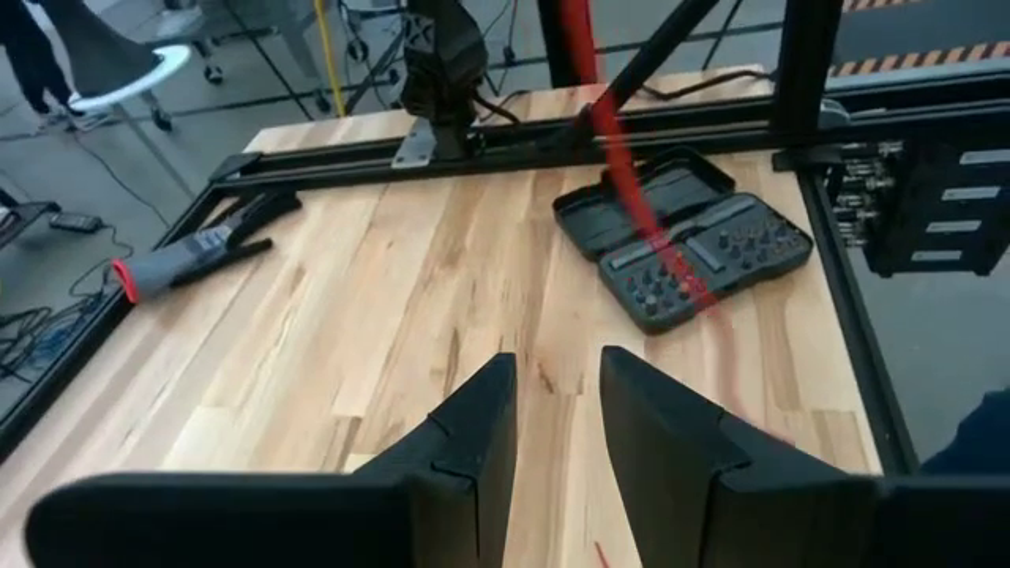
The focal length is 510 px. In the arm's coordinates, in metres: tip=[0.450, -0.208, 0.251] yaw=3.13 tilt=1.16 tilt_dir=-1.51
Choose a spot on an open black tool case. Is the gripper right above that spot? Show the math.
Open black tool case: at (687, 237)
Spot straight below the gripper: below the picture
Gap right in the picture ~ 0.109 m
Gap up in the picture ~ 0.283 m
Picture right, in the arm's axes = (cos(yaw), sin(yaw)) = (cos(3.13), sin(3.13)) = (-1.000, 0.012)
Picture up, in the arm's axes = (-sin(yaw), cos(yaw)) = (-0.012, -1.000)
Move = gap right * picture right + gap up * picture up = 0.109 * (-1.000, 0.012) + 0.283 * (-0.012, -1.000) = (-0.112, -0.282) m
New position = tip + move = (0.450, -0.208) + (-0.112, -0.282) = (0.338, -0.490) m
Distance to move = sqrt((-0.112)**2 + (-0.282)**2) = 0.303 m
Lined up (within 0.02 m)? 0.303 >= 0.02, so no
